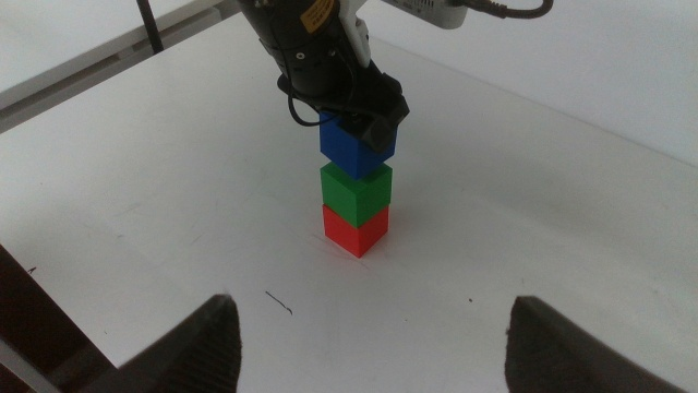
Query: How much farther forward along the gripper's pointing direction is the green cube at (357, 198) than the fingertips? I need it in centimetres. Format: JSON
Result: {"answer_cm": 32.4}
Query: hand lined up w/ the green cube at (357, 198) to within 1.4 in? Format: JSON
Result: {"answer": false}
